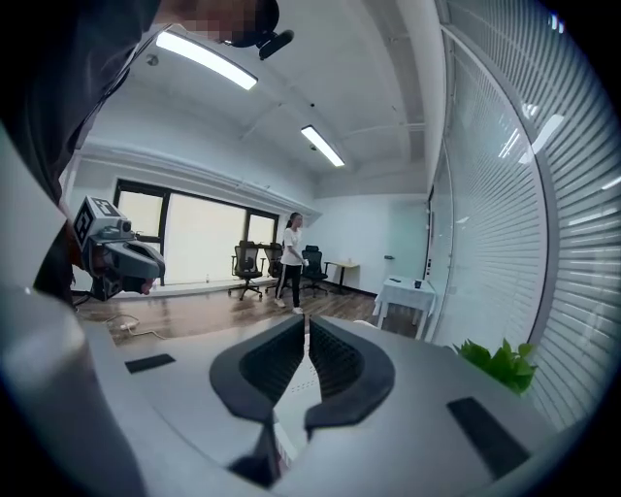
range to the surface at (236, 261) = 3.02 m.
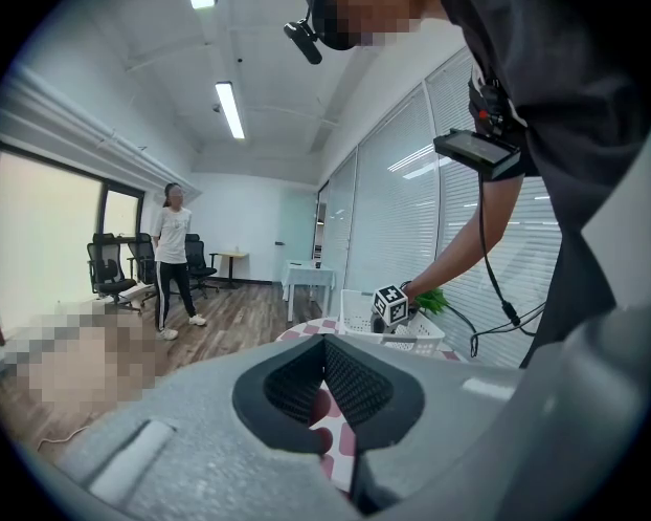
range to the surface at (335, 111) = 2.28 m.
